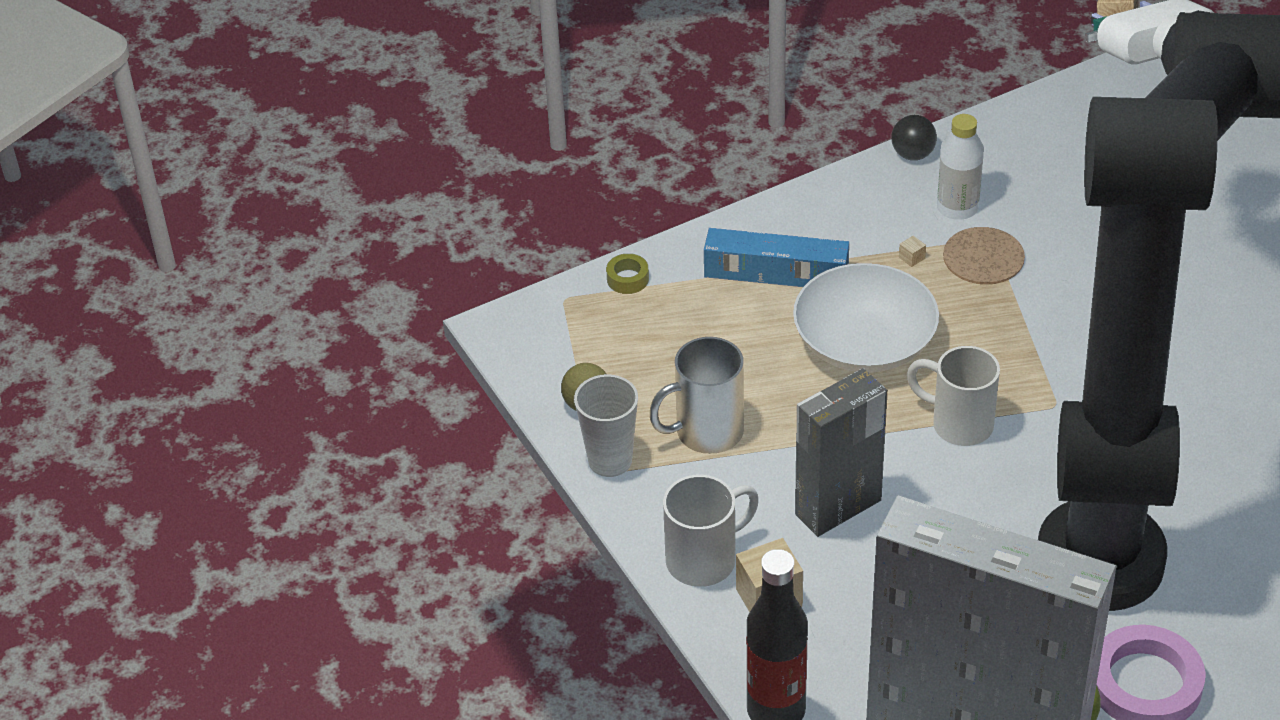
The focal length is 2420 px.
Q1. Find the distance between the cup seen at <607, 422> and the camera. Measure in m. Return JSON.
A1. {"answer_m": 2.60}

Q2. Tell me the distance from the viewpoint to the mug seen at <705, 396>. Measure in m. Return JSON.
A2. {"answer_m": 2.63}

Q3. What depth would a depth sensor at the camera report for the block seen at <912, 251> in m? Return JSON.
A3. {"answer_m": 2.88}

